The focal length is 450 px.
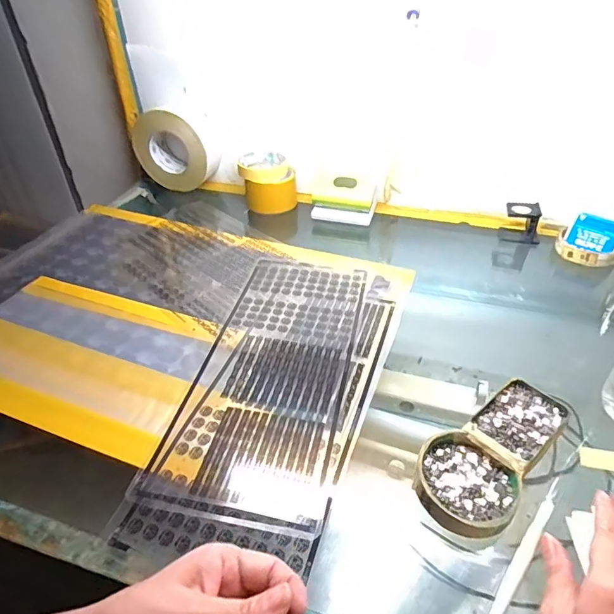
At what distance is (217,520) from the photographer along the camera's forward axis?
0.358m

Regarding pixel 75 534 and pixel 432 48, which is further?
pixel 432 48

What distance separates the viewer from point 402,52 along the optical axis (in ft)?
2.410

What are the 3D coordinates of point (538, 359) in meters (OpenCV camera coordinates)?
(0.389, 0.088, 0.750)

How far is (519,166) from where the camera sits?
73.2 cm

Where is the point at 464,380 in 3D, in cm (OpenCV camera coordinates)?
(24.8, 11.5, 70.5)

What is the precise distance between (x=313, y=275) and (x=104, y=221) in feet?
1.299

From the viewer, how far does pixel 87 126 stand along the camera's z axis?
1.009 meters

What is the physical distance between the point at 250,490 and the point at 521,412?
0.852 feet

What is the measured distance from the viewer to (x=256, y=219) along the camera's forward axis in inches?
34.70

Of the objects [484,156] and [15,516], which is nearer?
[15,516]

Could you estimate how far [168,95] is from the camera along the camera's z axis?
78.2 cm

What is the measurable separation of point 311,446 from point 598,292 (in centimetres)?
62.9

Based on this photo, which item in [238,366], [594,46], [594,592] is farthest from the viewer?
[594,46]

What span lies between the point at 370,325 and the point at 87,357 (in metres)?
0.329

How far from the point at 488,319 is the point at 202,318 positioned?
52.9cm

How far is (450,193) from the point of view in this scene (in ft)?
2.517

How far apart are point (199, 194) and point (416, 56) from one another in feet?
1.503

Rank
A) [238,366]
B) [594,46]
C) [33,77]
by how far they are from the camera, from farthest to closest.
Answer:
[33,77] → [594,46] → [238,366]

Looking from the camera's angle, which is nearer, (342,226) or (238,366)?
(238,366)

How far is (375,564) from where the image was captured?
1.836 feet

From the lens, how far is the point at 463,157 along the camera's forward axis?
2.471 feet

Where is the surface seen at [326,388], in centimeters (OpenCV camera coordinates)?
(2.0, 8.4, 45.9)
